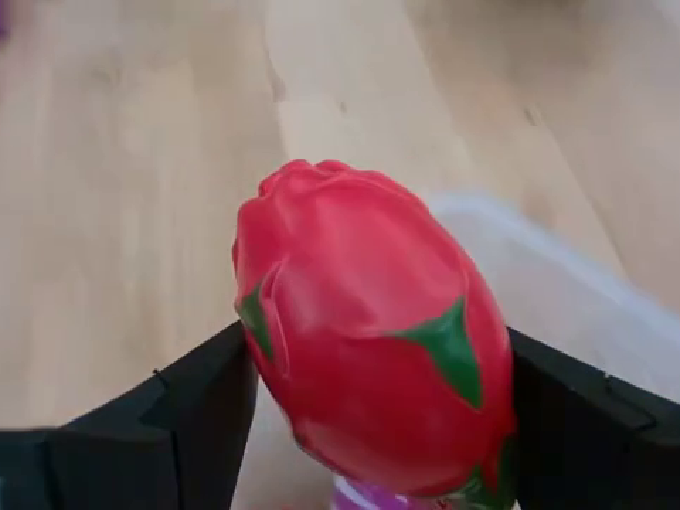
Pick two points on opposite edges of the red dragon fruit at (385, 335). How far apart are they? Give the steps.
True size ≈ 4.5 cm
Edge pixels: (249, 344), (506, 328)
Size in pixels = sqrt((506 - 249)^2 + (344 - 328)^2) = 257 px
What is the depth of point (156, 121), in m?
0.274
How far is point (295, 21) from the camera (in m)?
0.301
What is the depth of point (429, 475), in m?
0.074
